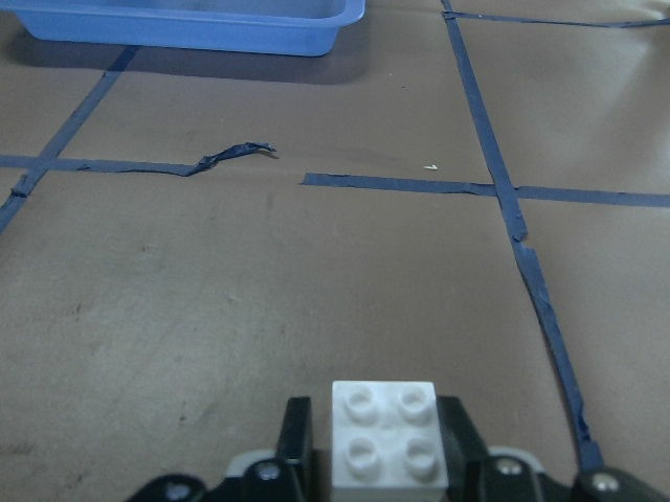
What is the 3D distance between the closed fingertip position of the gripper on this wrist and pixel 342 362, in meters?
0.029

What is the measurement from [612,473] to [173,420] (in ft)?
0.426

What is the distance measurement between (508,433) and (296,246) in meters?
0.116

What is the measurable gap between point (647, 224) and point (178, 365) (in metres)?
0.233

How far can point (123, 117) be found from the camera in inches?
11.41

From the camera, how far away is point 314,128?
0.957 feet

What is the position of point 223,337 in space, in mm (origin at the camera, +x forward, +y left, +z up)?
(188, 44, -33)

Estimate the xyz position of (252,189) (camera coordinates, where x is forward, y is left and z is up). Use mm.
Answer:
(250, 43, 31)

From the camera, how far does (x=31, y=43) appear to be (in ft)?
1.145

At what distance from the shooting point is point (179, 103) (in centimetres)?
30.4

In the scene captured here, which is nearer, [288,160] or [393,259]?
[393,259]

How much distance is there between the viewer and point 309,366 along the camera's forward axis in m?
0.181

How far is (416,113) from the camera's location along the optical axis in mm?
310

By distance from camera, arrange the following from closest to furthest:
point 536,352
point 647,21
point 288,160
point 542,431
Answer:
point 542,431
point 536,352
point 288,160
point 647,21

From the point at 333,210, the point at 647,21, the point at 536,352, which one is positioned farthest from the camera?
the point at 647,21

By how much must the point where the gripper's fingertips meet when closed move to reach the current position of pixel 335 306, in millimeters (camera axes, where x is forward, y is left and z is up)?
(40, 12, 35)

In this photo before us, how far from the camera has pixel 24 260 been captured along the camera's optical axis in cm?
21.0

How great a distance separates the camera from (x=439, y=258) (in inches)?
8.76

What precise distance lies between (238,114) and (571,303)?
21.3cm

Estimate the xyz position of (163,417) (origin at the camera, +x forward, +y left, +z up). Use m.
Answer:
(0.165, 0.059, -0.057)

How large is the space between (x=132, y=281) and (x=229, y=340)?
53 millimetres

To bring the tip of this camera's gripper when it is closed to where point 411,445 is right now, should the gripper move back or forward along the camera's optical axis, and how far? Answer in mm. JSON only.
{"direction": "back", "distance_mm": 26}

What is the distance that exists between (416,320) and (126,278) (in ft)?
0.402

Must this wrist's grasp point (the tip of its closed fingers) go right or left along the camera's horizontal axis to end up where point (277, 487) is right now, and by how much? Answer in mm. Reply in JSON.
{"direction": "left", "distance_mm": 25}

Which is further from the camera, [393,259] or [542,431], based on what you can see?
[393,259]

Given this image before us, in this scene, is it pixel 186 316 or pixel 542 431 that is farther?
pixel 186 316

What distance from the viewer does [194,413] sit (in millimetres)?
167
